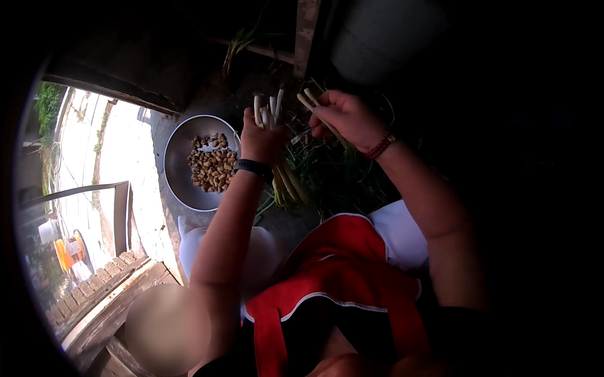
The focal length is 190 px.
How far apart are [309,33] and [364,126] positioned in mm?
272

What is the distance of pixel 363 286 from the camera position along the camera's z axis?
21.4cm

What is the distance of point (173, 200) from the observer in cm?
61.1

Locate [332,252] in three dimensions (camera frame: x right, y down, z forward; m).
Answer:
(0.045, 0.143, 0.434)

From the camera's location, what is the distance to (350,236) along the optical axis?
445 millimetres

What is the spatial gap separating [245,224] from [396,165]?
0.24m

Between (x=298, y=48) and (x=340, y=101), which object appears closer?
(x=340, y=101)

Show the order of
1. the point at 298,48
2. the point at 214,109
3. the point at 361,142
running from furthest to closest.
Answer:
the point at 214,109, the point at 298,48, the point at 361,142

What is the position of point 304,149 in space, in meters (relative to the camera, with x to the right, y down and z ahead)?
(-0.026, -0.134, 0.613)

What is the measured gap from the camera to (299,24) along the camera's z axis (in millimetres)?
292

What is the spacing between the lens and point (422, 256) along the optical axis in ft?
1.09

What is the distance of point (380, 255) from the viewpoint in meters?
0.38

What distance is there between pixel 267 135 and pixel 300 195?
13.0 centimetres

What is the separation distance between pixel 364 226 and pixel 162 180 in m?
0.75

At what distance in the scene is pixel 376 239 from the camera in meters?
0.39

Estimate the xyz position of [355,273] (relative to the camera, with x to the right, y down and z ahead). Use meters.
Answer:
(0.056, 0.109, 0.233)

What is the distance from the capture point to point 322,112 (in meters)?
0.27

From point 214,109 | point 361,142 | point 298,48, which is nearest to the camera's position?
point 361,142

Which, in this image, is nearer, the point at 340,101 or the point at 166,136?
the point at 340,101

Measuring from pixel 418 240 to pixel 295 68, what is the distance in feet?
1.90

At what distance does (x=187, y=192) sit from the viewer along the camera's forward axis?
1.866ft

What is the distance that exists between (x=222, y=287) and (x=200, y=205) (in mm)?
436

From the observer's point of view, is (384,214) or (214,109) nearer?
(384,214)
